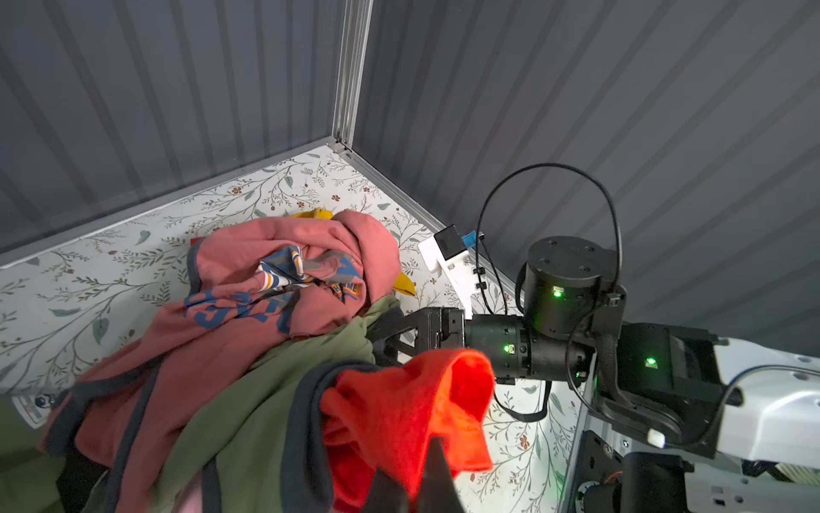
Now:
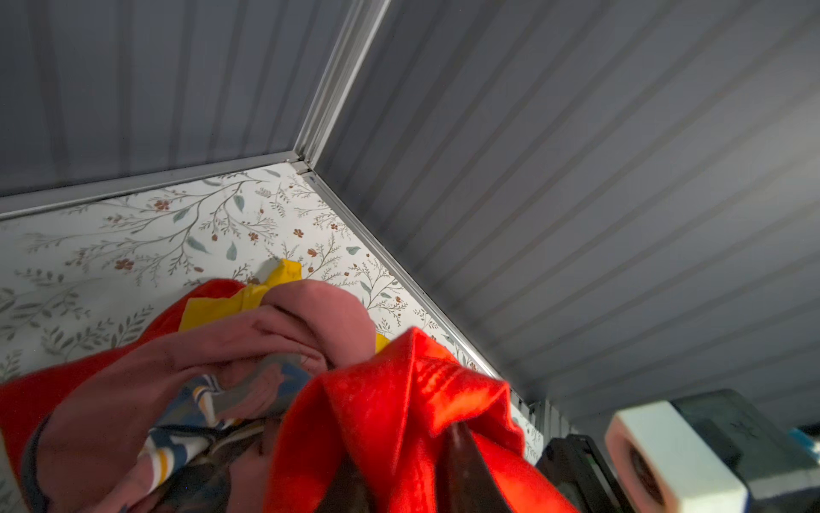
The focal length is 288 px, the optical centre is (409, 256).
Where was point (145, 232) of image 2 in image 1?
[228, 209]
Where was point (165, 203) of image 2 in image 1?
[239, 188]
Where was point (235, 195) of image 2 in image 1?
[285, 176]
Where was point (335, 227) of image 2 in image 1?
[367, 190]
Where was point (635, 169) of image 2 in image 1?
[640, 51]
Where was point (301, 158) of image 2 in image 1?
[338, 140]
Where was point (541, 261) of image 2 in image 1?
[561, 180]
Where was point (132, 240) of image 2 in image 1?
[220, 215]
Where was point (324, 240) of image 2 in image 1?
[358, 200]
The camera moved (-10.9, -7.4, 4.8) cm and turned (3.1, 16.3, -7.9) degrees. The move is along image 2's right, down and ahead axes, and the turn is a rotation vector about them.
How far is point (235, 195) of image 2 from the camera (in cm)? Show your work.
Same point in image 1: (285, 176)
Lens distortion: small
Corrected for the turn = (285, 176) rotated by (-3.1, -16.3, 7.9) degrees = (189, 155)
Shift in x = 189 - 235 = -46 px
Pixels from centre = 189 - 409 = -220 px
Depth = (focal length · move right - pixels from centre · move ahead) / shift = (288 · (-10.9) - (-220) · 4.8) / (-46) = (-3139.2 - (-1056)) / (-46) = -2083.2 / (-46) = 45.3 cm
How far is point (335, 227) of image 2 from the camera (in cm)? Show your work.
Same point in image 1: (367, 190)
Lens distortion: small
Corrected for the turn = (367, 190) rotated by (-3.1, -16.3, 7.9) degrees = (288, 190)
Shift in x = 288 - 335 = -47 px
Pixels from centre = 288 - 409 = -121 px
Depth = (focal length · move right - pixels from centre · move ahead) / shift = (288 · (-10.9) - (-121) · 4.8) / (-47) = (-3139.2 - (-580.8)) / (-47) = -2558.4 / (-47) = 54.4 cm
